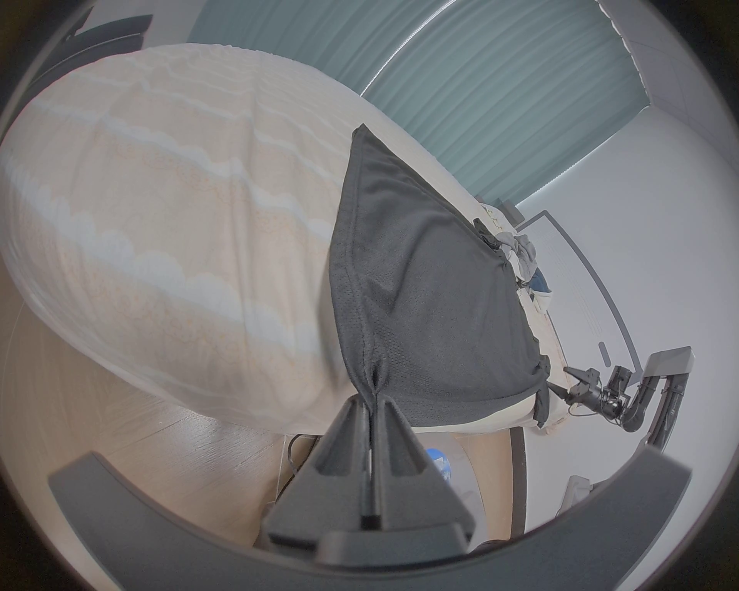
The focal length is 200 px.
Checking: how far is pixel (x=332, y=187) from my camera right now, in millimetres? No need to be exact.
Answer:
It's 162 millimetres away.
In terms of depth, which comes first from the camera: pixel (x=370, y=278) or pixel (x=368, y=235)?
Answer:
The nearer one is pixel (x=370, y=278).
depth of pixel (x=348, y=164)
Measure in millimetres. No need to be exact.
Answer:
Pixel (x=348, y=164) sits about 205 millimetres away.
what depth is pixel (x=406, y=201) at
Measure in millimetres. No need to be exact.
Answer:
248 millimetres, roughly.
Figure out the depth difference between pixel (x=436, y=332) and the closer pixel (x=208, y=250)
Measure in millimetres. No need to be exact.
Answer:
That's about 95 millimetres.
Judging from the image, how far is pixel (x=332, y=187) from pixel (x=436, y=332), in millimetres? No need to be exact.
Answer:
Looks like 160 millimetres.
